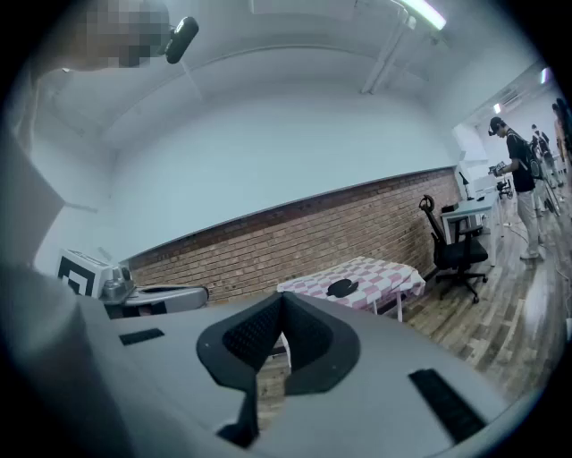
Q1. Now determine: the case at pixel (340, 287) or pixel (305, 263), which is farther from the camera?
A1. pixel (305, 263)

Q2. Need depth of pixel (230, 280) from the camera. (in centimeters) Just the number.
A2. 116.0

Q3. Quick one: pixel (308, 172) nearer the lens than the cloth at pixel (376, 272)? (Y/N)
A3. N.

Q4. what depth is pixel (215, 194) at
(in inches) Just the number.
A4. 42.9

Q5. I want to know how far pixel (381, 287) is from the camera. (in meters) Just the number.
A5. 0.596

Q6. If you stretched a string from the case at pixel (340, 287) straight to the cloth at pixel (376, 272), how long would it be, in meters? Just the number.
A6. 0.280

